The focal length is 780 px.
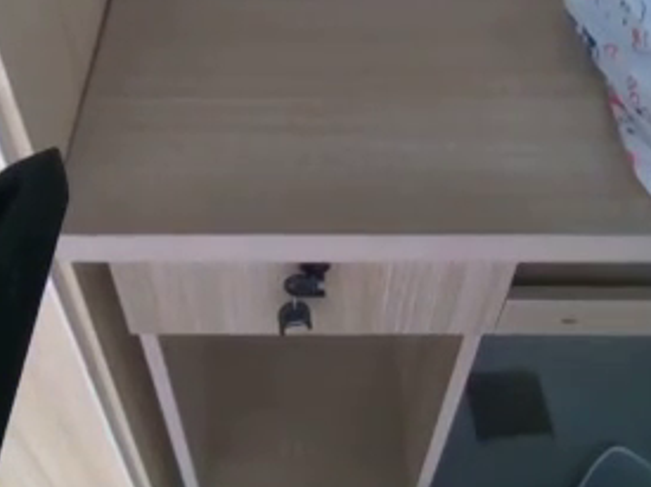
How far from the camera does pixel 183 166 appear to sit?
54.1 centimetres

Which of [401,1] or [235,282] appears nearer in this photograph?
[235,282]

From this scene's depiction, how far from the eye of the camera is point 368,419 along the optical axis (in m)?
1.06

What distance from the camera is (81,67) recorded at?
1.886ft

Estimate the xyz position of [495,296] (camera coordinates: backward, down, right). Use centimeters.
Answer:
(-58.6, 4.0, 12.7)

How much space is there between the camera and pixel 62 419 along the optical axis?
71.9 centimetres

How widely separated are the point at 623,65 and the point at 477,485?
76.6cm

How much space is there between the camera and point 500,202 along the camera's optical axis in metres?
0.53

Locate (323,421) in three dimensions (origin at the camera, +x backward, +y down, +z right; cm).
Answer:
(-105.7, 24.1, -0.3)

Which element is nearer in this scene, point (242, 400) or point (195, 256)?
point (195, 256)

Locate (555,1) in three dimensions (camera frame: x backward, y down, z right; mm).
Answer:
(-665, -208, 197)

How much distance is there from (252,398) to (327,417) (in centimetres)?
10.7

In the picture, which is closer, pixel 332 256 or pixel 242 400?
pixel 332 256

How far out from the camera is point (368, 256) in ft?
1.71

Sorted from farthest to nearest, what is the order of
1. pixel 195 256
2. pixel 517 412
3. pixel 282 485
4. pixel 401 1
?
pixel 517 412 > pixel 282 485 > pixel 401 1 > pixel 195 256

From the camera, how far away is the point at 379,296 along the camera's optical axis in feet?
1.91

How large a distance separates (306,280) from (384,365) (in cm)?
59.6

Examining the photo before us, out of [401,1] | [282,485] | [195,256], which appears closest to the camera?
[195,256]

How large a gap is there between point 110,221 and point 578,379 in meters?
0.93

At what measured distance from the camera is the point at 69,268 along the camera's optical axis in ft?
1.77

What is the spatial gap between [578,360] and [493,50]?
2.481 ft

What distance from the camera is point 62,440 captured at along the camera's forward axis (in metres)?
0.76

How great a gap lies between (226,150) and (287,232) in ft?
0.29
